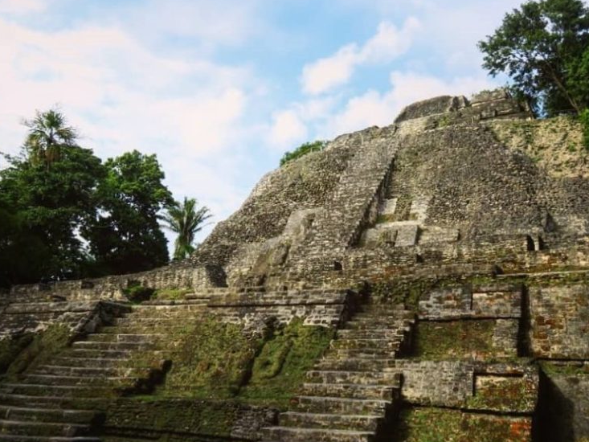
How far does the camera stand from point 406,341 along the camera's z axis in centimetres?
745

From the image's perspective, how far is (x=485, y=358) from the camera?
6808 mm

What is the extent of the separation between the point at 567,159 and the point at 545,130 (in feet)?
8.14

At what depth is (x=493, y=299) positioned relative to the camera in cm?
754

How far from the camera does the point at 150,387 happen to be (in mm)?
8199

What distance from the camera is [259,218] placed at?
2052 centimetres

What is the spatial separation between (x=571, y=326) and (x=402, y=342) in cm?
216

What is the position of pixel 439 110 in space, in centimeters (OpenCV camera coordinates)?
(697, -528, 2659)

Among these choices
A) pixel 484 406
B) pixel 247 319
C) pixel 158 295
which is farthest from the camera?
pixel 158 295

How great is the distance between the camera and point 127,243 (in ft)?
83.0

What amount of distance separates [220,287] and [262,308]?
6621 mm

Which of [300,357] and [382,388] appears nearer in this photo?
[382,388]

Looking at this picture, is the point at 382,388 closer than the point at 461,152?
Yes

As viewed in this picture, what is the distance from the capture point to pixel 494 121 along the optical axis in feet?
72.0

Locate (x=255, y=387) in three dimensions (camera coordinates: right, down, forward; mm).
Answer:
(-513, 2242, 7525)

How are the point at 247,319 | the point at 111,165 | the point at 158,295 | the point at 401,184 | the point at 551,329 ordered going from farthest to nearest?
the point at 111,165
the point at 401,184
the point at 158,295
the point at 247,319
the point at 551,329

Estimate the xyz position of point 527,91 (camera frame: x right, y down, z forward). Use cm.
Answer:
(1024, -570, 2424)

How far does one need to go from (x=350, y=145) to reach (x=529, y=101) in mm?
8348

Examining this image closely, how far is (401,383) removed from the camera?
6.43 meters

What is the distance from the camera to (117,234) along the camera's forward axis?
2500 cm

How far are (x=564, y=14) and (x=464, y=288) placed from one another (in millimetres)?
19161

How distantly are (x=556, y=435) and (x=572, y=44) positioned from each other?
68.3 feet

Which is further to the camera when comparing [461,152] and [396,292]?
[461,152]
